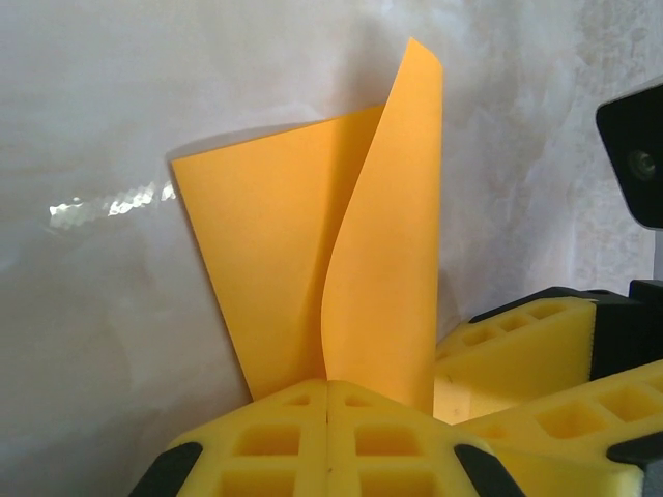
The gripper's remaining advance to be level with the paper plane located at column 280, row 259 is 0.006 metres.
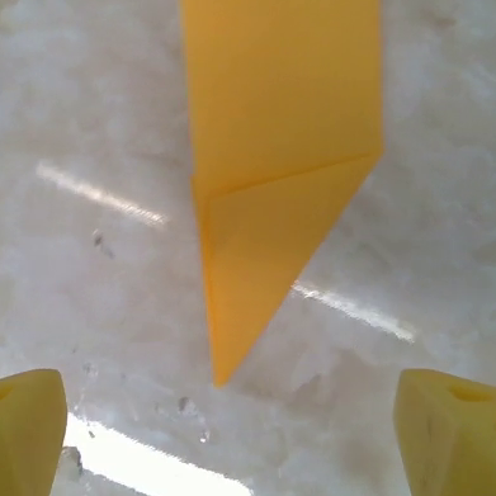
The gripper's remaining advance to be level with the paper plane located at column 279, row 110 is 0.160 metres.
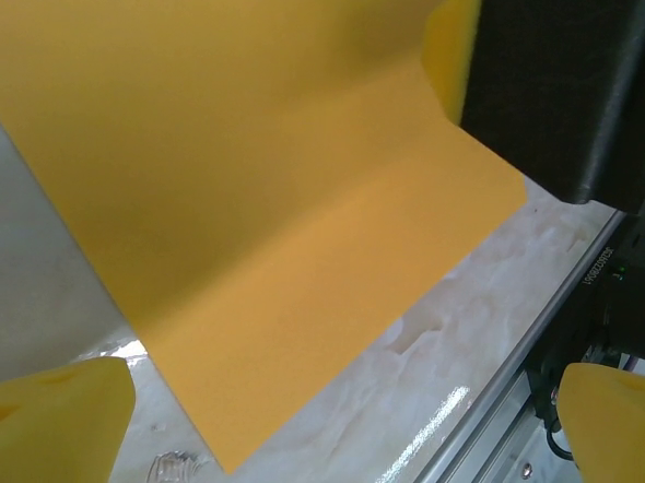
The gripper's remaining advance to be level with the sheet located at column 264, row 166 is 0.054 metres.
